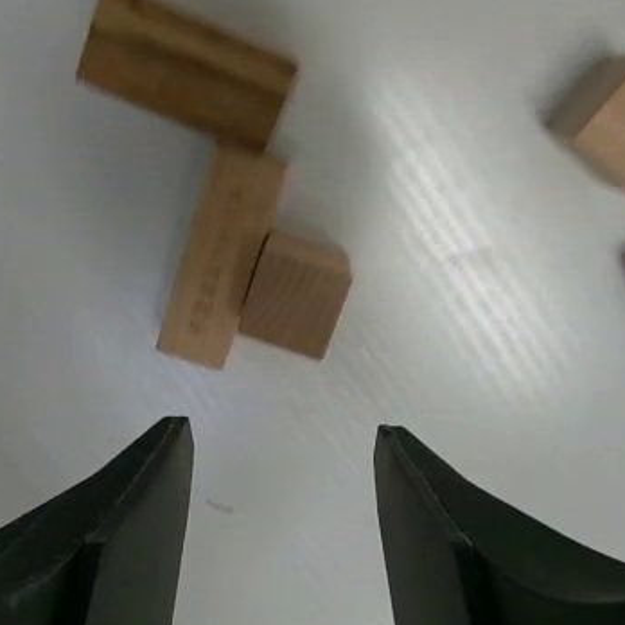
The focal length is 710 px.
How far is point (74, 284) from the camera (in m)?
0.254
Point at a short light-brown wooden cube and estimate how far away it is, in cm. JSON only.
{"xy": [295, 291], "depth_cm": 22.2}
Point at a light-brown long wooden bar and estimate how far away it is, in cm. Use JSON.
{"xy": [221, 255], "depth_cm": 23.5}
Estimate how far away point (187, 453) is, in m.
0.153
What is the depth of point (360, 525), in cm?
28.2
